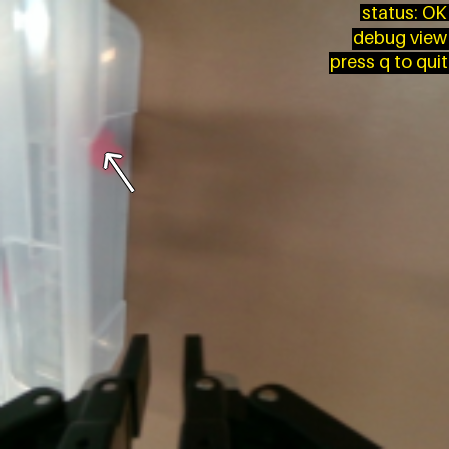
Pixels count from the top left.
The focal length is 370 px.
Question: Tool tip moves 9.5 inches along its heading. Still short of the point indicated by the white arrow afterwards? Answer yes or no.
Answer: No

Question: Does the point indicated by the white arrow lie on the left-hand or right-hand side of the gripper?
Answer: left

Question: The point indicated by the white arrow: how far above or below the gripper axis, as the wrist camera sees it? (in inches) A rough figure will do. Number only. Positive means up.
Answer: 4

